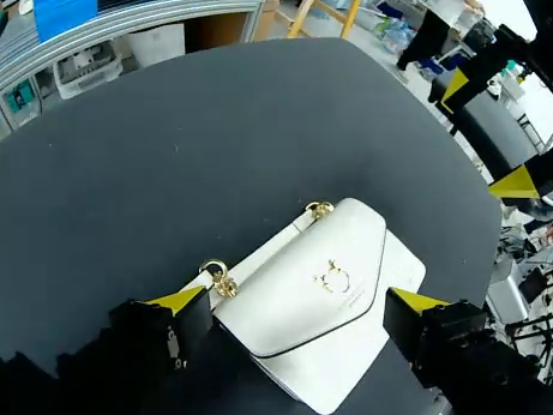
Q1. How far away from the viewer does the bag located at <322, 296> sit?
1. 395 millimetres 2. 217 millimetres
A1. 2

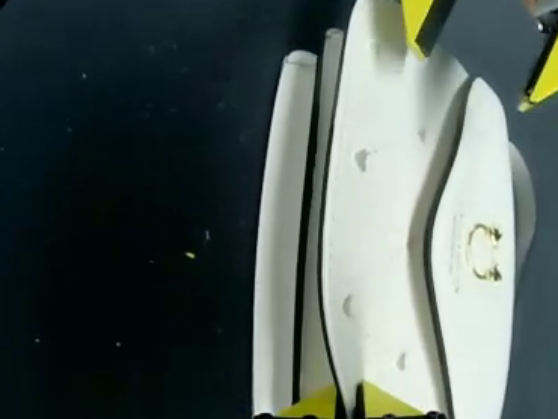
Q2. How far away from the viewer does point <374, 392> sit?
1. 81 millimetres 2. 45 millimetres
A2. 1

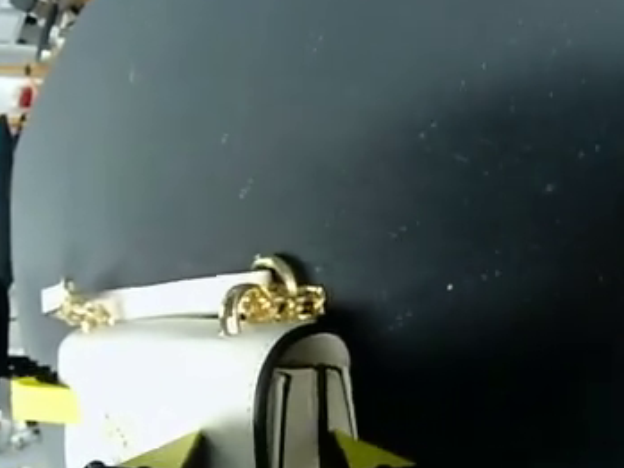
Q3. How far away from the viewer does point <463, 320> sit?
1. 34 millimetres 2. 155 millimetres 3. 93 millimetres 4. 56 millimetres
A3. 3

